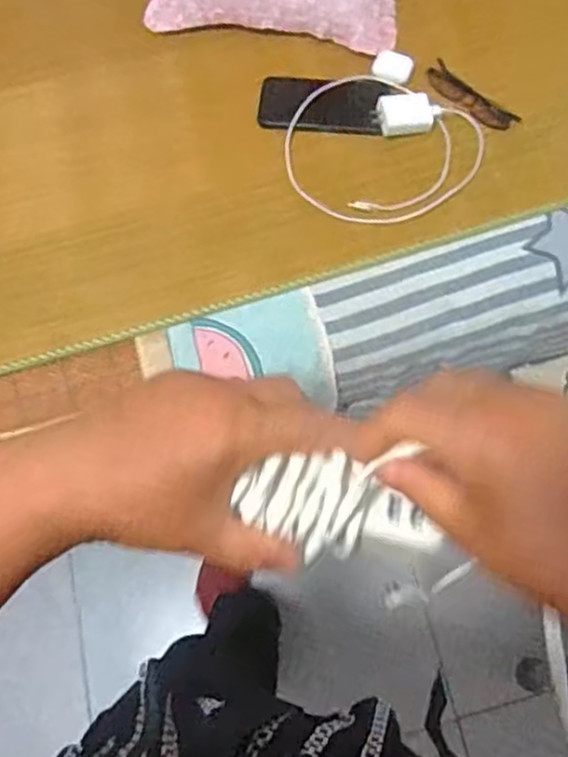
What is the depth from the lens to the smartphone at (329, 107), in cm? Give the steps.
Opposite edges: (262, 84), (397, 92)
True size across the line of sight ≈ 17.0 cm
Size in the image = sqrt((397 - 262)^2 + (92 - 84)^2) = 135 px
Focal length ≈ 710 px
Depth = focal length * true size / size in the image = 710 * 17.0 / 135 = 89.4 cm
